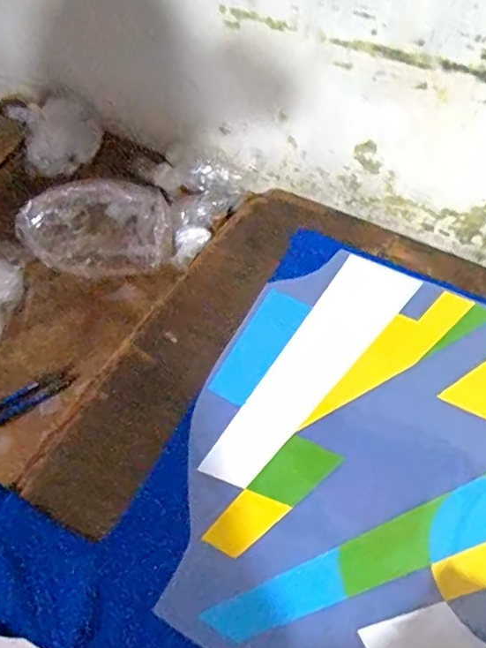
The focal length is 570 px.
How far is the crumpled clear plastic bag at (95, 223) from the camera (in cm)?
75.7
